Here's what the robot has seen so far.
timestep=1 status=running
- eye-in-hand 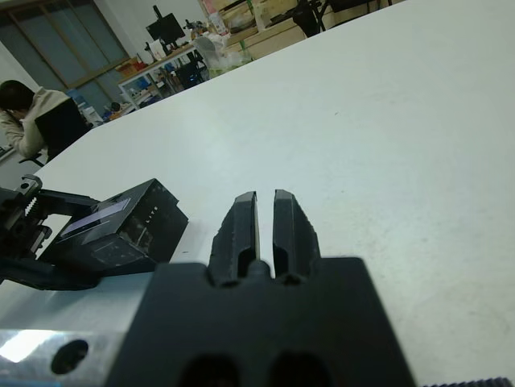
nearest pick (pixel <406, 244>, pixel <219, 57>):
pixel <406, 244>
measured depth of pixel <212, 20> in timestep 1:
97.3 inches
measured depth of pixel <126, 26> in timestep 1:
158.5 inches
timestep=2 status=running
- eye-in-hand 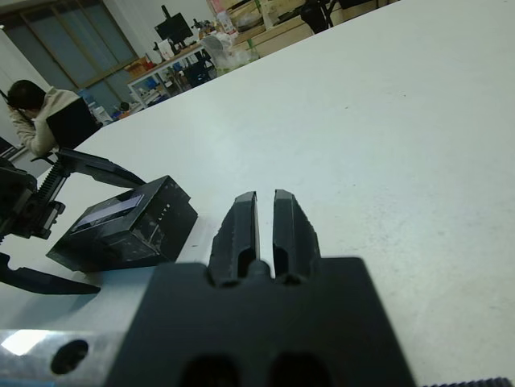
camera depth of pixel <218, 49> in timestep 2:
92.0 inches
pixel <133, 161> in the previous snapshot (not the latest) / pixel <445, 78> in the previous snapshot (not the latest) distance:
15.9 inches
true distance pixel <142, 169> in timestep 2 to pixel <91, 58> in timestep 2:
202.7 inches
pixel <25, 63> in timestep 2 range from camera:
119.2 inches
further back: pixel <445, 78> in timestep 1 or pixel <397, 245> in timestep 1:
pixel <445, 78> in timestep 1
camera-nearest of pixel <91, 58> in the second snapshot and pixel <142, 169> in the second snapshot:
pixel <142, 169> in the second snapshot
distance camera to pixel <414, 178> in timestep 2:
5.3 inches
